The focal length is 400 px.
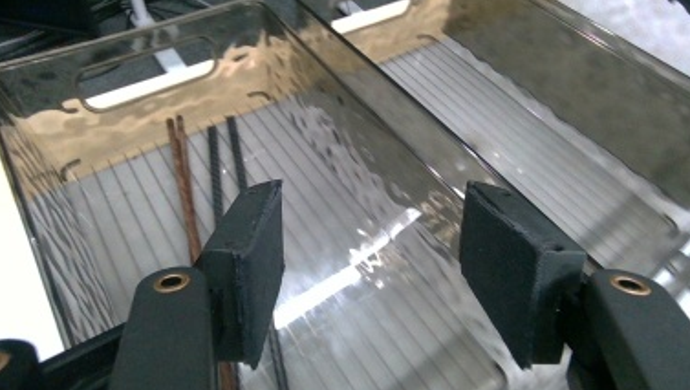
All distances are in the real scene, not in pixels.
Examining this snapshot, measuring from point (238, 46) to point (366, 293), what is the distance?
0.180 metres

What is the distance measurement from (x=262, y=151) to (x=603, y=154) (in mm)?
251

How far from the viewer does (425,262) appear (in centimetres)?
22.7

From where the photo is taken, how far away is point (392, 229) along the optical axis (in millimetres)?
239

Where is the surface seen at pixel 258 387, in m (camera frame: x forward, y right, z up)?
(0.190, -0.041, -0.092)

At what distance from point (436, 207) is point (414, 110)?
0.172ft

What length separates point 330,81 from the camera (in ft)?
0.721

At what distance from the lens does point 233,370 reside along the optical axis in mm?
193

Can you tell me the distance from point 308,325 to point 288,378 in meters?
0.027

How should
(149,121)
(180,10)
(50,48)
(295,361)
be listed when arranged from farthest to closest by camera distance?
1. (180,10)
2. (50,48)
3. (149,121)
4. (295,361)

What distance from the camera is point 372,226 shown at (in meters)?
0.246

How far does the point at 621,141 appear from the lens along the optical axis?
285 millimetres

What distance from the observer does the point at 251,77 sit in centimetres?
28.6

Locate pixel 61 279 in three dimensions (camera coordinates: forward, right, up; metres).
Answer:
(0.143, -0.103, -0.031)

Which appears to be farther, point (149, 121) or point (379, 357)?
point (149, 121)

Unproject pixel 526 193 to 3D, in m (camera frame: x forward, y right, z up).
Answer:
(0.276, 0.125, 0.001)

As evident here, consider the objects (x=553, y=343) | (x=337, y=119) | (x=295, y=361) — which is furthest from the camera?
(x=337, y=119)

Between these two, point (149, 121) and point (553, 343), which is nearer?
point (553, 343)

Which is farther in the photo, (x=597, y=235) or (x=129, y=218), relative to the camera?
(x=597, y=235)

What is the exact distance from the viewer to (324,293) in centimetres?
21.9

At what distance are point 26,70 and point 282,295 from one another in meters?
0.176

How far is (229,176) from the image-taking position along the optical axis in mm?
255

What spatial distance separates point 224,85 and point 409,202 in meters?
0.159
